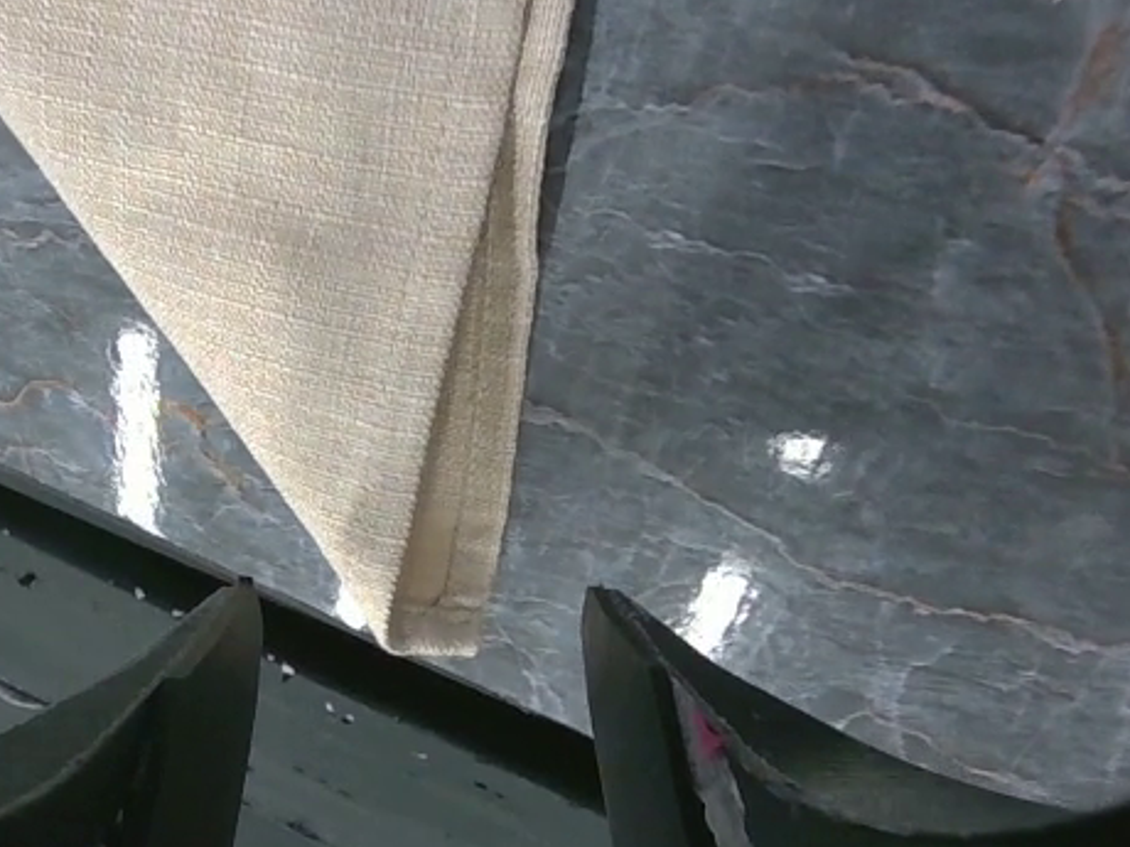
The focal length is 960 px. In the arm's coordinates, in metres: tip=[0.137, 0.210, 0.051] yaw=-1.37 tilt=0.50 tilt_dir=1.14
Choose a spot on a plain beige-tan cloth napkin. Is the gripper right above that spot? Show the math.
Plain beige-tan cloth napkin: pixel (281, 87)
Where the gripper would land: (508, 473)
Offset right in the picture ≈ -0.040 m
Offset up in the picture ≈ 0.066 m
Picture right, in the arm's axes = (cos(yaw), sin(yaw)) = (cos(-1.37), sin(-1.37)) = (0.199, -0.980)
Picture up, in the arm's axes = (-sin(yaw), cos(yaw)) = (0.980, 0.199)
Move = offset right · picture right + offset up · picture up = -0.040 · (0.199, -0.980) + 0.066 · (0.980, 0.199) = (0.057, 0.052) m
Goal = tip + move = (0.137, 0.210) + (0.057, 0.052) = (0.194, 0.262) m
Distance to move = √(0.057² + 0.052²) = 0.077 m
Lined up (within 0.02 m)? 0.077 ≥ 0.02, so no
